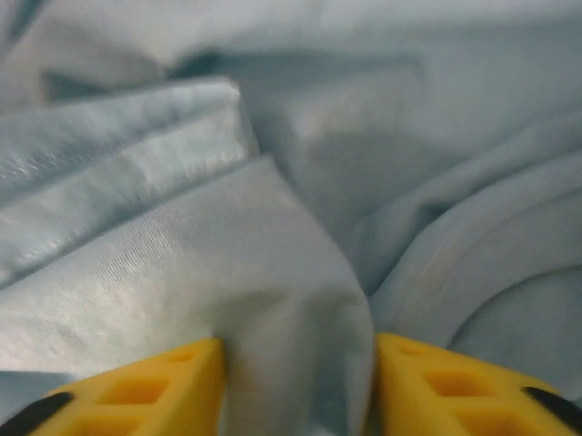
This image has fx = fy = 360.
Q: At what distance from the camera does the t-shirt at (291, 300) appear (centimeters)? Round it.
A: Somewhere near 8 centimeters.
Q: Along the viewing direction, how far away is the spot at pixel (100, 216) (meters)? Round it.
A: I'd estimate 0.10 meters.
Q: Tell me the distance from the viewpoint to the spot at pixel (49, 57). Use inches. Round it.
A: The camera is 6 inches from the spot at pixel (49, 57).
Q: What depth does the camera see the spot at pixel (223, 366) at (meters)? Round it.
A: Its depth is about 0.09 meters.
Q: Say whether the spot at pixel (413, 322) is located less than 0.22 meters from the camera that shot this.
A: Yes.
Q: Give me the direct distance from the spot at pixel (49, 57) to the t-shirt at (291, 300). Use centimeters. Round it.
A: About 16 centimeters apart.
